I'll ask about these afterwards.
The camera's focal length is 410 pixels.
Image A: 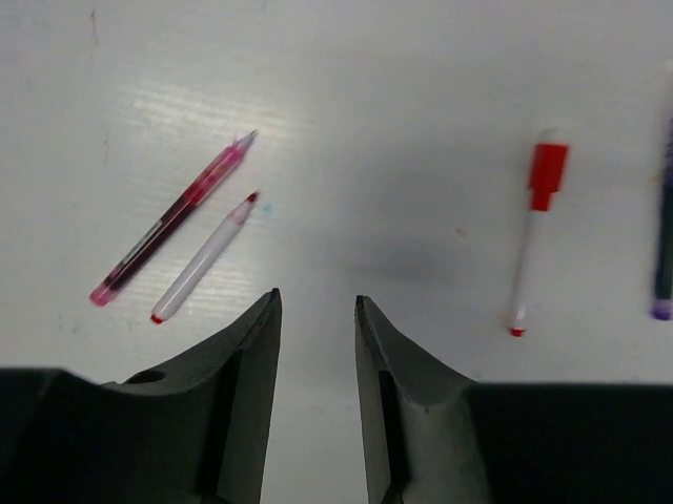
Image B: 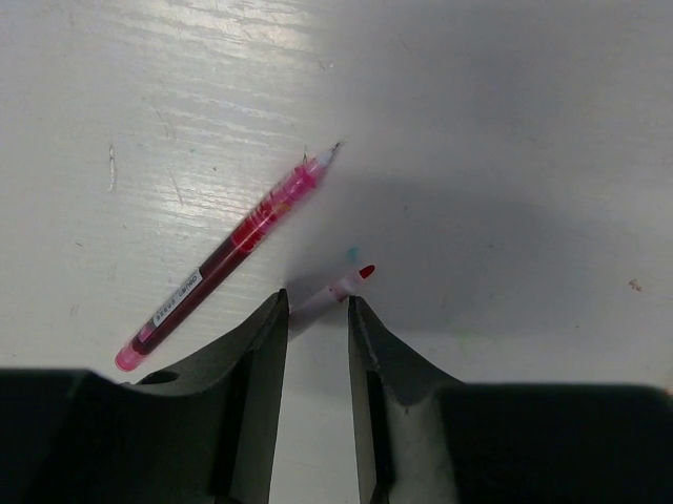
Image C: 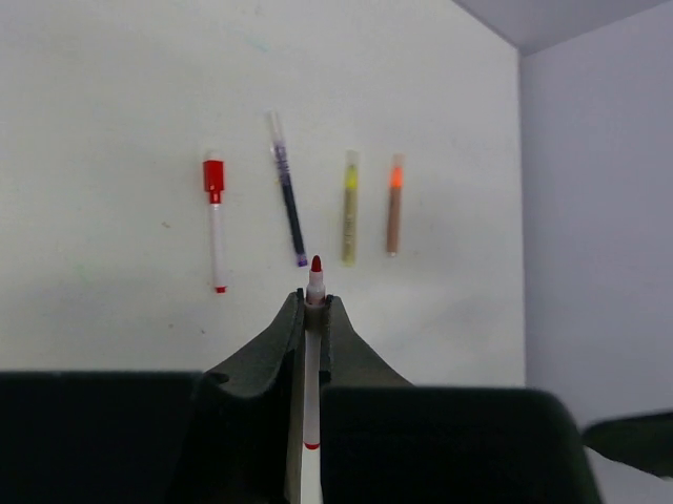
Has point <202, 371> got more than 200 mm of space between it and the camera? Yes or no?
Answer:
Yes.
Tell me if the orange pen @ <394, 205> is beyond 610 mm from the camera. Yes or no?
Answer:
No.
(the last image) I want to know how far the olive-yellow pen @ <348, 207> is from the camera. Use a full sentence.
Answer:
The camera depth at the olive-yellow pen @ <348, 207> is 427 mm.
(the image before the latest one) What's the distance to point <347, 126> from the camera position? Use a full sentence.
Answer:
The camera is separated from point <347, 126> by 128 mm.
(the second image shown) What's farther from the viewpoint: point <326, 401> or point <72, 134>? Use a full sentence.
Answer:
Between point <326, 401> and point <72, 134>, the one lying at greater depth is point <326, 401>.
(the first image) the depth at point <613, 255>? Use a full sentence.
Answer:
The distance between the lens and point <613, 255> is 230 mm.
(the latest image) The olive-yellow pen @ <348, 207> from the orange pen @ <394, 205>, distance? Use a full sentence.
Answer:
Measured point to point, the olive-yellow pen @ <348, 207> and the orange pen @ <394, 205> are 74 mm apart.
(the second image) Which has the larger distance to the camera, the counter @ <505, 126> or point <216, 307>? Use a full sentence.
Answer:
Looking at the counter @ <505, 126> and point <216, 307>, the one further back is point <216, 307>.
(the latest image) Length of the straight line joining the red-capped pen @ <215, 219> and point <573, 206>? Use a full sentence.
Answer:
distance from the red-capped pen @ <215, 219> to point <573, 206> is roughly 618 mm
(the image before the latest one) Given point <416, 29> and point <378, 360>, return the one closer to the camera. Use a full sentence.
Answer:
Weighing point <416, 29> against point <378, 360> for camera distance, the nearer is point <378, 360>.
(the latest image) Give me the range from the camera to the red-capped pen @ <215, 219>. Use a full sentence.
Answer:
The distance between the lens and the red-capped pen @ <215, 219> is 330 mm.
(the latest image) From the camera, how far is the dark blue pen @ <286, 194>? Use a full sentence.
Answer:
From where the picture was taken, the dark blue pen @ <286, 194> is about 375 mm away.
